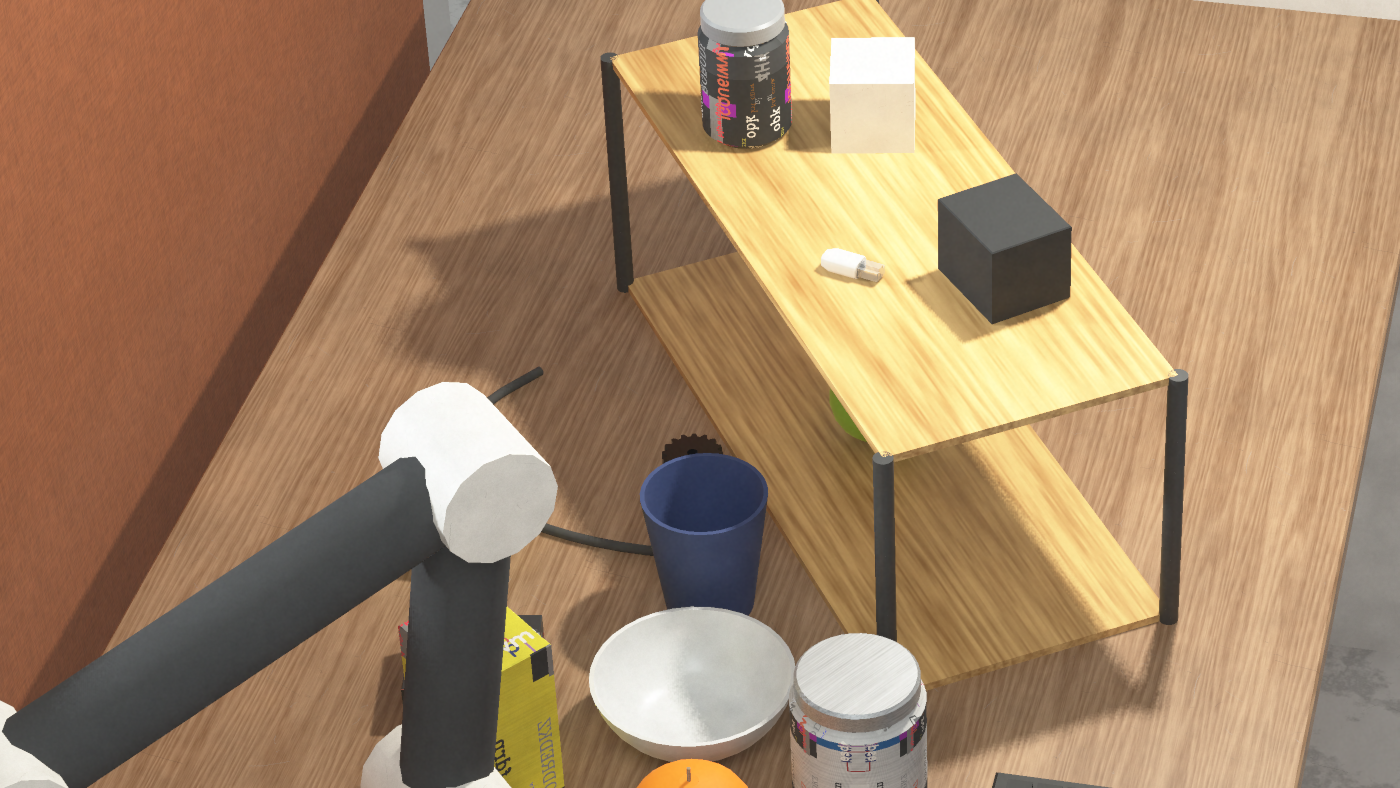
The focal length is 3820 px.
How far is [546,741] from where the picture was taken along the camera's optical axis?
2.407 metres

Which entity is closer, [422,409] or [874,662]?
[422,409]

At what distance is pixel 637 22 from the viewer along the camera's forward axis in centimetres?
315.8

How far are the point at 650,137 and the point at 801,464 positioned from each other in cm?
43.9

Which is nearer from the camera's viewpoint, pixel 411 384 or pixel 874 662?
pixel 874 662

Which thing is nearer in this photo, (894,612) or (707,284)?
(894,612)

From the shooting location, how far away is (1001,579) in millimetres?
2576

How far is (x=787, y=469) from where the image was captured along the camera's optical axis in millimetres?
2679

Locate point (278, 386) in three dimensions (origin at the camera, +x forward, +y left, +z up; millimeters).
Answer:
(2791, 308, 5)

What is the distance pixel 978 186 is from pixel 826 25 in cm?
31.2

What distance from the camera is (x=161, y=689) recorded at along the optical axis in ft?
6.870

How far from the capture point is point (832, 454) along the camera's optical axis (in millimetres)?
2690

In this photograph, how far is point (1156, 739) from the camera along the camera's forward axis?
96.66 inches

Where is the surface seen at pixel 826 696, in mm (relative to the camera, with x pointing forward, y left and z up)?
(2329, -77, -184)

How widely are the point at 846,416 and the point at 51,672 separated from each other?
0.597 metres

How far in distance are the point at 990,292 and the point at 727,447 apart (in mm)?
321

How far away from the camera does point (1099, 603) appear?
255.2 centimetres
